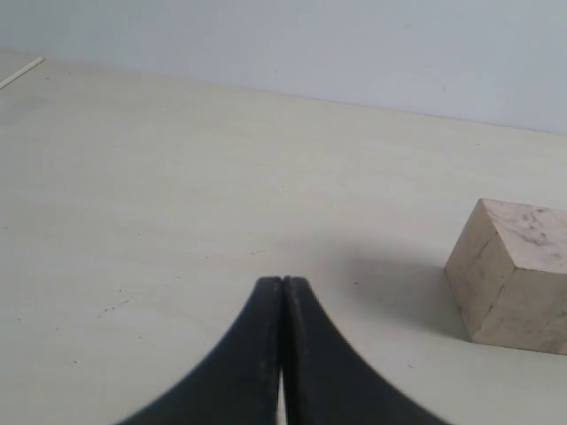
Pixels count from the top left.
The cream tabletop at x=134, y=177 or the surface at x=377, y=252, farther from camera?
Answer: cream tabletop at x=134, y=177
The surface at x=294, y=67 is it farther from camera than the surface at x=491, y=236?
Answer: yes
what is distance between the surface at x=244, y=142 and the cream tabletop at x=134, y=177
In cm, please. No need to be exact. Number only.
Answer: 14
